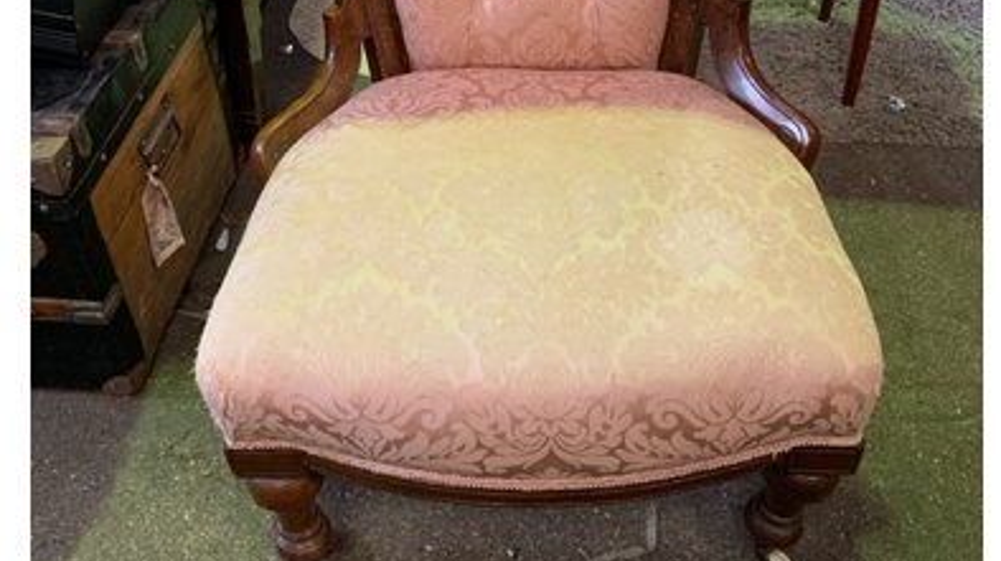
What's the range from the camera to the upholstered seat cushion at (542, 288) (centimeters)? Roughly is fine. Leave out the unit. 100
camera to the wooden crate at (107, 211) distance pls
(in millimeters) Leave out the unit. 1270
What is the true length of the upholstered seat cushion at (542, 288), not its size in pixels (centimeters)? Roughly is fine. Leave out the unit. 53
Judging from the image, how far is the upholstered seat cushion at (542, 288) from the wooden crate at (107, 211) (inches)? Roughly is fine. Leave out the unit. 21
